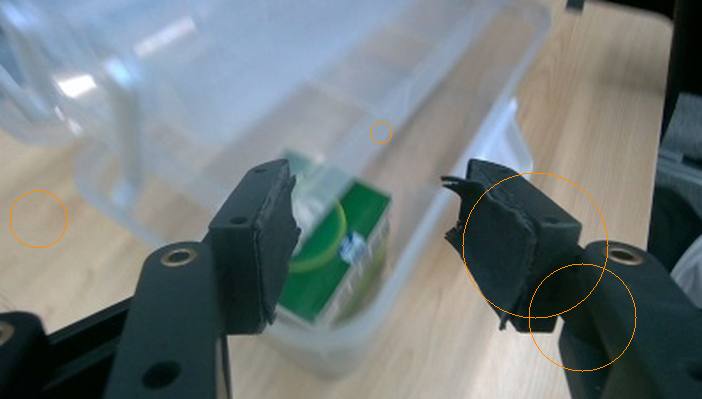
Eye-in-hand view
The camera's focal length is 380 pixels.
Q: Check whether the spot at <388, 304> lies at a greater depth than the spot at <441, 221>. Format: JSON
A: {"result": false}
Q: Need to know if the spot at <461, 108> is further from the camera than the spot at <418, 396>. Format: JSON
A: {"result": true}
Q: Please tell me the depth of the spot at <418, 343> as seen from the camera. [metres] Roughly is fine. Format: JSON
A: {"result_m": 0.24}
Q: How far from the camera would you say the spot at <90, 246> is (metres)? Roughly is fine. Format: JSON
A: {"result_m": 0.28}
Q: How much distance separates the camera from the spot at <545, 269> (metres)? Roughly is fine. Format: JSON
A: {"result_m": 0.08}
